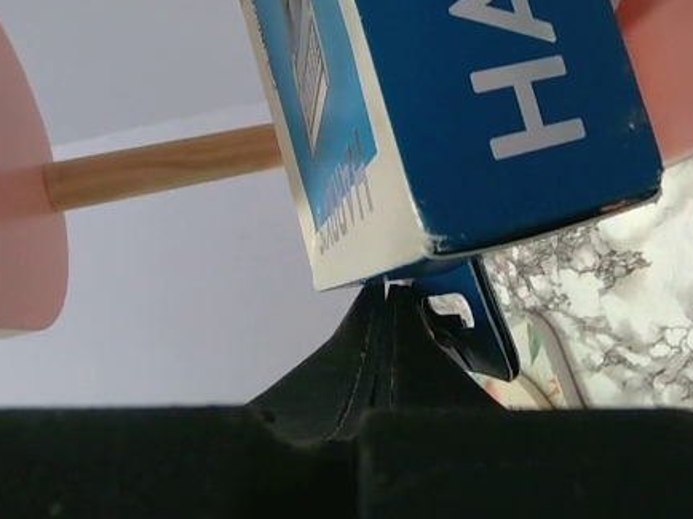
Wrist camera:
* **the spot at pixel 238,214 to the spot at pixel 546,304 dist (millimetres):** 525
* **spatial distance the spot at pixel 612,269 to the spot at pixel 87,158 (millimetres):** 353
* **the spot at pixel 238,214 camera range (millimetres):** 941
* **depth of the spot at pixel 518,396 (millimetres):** 633
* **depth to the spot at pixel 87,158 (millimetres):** 386
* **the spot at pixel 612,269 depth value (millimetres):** 433
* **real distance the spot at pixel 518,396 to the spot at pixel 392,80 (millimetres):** 608
